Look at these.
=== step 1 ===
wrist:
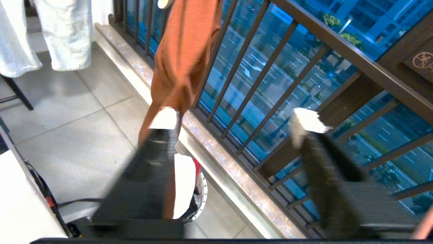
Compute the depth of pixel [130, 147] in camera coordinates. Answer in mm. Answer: 1319 mm
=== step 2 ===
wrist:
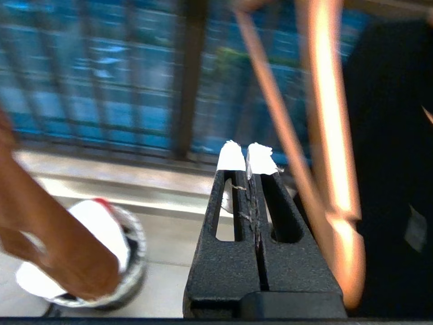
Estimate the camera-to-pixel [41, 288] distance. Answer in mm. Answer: 889 mm
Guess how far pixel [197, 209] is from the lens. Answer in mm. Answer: 1261 mm
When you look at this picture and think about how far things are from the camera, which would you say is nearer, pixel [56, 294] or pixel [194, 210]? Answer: pixel [56, 294]
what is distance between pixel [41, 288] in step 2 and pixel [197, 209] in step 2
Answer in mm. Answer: 618 mm
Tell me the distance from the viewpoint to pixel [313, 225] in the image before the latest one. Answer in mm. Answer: 1042 mm
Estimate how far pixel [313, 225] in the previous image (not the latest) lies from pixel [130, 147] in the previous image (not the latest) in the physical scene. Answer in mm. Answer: 1081 mm
